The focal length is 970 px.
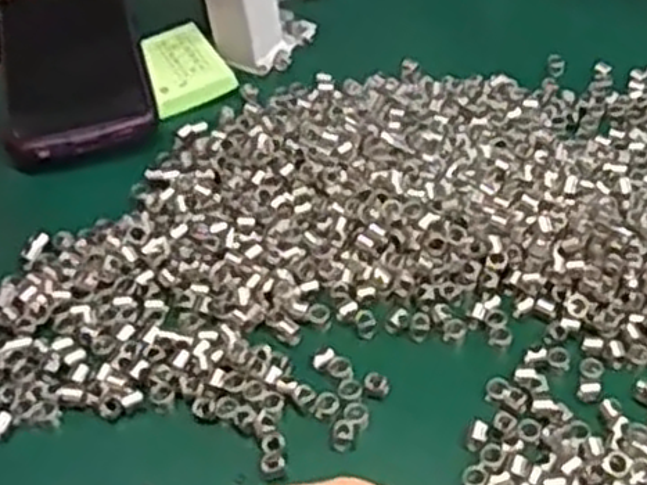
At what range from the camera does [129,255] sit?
0.494 metres

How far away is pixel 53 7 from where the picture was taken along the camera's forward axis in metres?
0.661

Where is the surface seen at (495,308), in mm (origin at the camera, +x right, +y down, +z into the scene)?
(82, 31, 453)

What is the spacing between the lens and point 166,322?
46.9cm

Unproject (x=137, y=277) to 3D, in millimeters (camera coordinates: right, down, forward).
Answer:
(-85, 17, 486)

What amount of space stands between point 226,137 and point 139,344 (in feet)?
0.469

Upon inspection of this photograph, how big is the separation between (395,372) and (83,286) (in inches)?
6.14

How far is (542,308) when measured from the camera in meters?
0.449

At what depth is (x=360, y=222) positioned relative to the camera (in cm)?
48.3

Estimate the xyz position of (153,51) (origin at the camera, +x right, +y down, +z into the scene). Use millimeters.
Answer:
(-99, -116, 616)

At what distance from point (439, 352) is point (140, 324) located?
0.138 m

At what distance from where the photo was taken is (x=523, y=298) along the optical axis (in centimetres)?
45.3

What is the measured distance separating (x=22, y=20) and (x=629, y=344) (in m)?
0.432

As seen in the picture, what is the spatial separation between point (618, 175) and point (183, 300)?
0.759 ft

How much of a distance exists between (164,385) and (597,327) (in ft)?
0.642

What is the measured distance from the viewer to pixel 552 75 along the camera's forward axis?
57.8 cm

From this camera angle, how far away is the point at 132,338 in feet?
1.521

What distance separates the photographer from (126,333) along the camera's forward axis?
1.532ft
